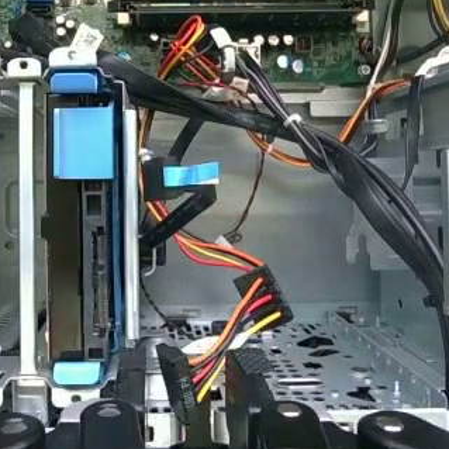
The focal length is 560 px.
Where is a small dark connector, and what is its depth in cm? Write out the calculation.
Pixel: (173, 361)
Edge pixels: (170, 346), (188, 424)
Size in the image = sqrt((188 - 170)^2 + (424 - 346)^2) = 80 px
True size: about 2.6 cm
Depth = focal length * true size / size in the image = 560 * 2.6 / 80 = 18.2 cm
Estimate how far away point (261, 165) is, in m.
0.36
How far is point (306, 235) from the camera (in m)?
0.36
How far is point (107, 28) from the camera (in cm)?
34.7
